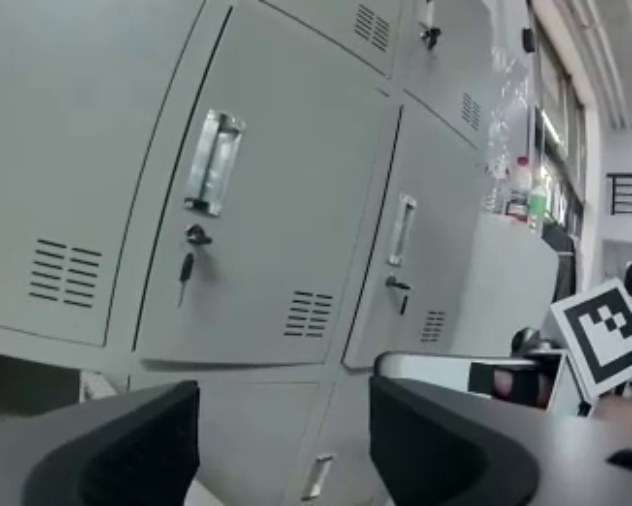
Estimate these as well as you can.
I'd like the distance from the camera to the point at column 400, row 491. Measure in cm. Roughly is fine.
7cm
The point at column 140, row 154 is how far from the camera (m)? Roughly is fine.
0.26m
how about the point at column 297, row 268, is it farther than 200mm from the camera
Yep
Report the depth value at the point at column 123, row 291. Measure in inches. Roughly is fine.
11in
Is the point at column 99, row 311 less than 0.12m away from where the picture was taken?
Nope
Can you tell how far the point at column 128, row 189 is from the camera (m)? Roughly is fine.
0.26m
